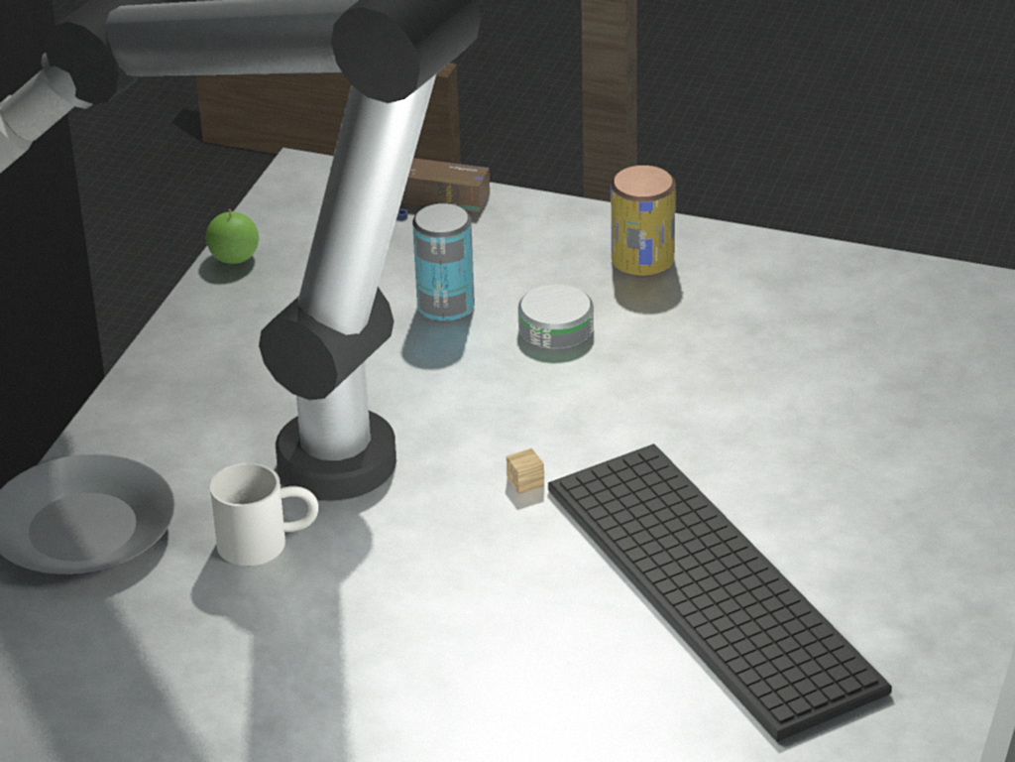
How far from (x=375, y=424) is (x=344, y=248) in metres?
0.291

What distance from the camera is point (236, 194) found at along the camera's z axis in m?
5.103

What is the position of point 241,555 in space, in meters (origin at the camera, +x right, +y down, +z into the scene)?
(-0.269, 0.176, 2.779)

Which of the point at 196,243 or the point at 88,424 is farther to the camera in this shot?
the point at 196,243

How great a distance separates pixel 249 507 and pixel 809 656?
1.883ft

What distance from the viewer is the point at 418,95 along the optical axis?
255.3cm

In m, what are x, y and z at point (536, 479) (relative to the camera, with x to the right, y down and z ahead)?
(0.030, 0.103, 2.868)

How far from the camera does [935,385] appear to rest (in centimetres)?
300.1

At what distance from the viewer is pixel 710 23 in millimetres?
5575

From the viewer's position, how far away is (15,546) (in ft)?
9.193

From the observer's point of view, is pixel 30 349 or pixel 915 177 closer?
pixel 30 349

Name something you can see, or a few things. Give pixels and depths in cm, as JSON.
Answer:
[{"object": "cube", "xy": [525, 470], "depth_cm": 285.4}, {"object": "keyboard", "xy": [720, 592], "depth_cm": 270.9}]

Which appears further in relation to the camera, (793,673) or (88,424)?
(88,424)

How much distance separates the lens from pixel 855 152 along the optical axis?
5166 millimetres

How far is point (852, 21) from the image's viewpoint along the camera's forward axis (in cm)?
556.6

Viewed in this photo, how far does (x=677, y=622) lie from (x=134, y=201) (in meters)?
2.621

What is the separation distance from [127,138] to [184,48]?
2.549 m

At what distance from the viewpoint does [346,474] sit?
9.345 ft
